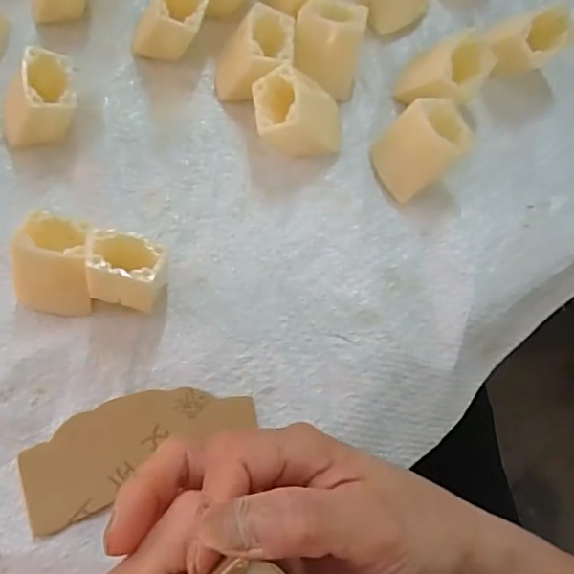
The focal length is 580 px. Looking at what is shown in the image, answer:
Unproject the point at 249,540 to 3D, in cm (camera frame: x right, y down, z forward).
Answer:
(-1.1, 7.3, 15.8)

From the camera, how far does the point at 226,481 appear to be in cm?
18.0

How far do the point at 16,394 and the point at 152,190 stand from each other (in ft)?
0.42

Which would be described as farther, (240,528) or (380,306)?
(380,306)

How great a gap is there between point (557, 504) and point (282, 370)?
85.8cm

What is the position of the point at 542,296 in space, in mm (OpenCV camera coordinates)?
(145, 6, 337)

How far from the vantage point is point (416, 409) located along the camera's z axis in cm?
30.0

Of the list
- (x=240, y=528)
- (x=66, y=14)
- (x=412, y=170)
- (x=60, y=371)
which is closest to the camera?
(x=240, y=528)

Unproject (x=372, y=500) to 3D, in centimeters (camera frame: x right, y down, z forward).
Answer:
(2.7, 6.6, 17.5)

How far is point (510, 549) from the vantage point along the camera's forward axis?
8.29 inches

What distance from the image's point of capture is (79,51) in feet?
1.15

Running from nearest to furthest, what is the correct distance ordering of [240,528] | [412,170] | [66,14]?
1. [240,528]
2. [412,170]
3. [66,14]

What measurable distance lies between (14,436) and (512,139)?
314 millimetres

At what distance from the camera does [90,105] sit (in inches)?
13.29

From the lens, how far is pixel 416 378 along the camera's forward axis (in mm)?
299

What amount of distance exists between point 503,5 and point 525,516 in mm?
883

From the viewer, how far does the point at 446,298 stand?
31.1 centimetres

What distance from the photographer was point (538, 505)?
0.97 metres

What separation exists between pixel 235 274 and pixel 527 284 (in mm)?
157

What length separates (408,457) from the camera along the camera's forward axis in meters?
0.30

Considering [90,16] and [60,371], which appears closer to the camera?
[60,371]

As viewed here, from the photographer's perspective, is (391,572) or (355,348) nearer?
(391,572)

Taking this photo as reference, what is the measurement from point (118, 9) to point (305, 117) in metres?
0.14
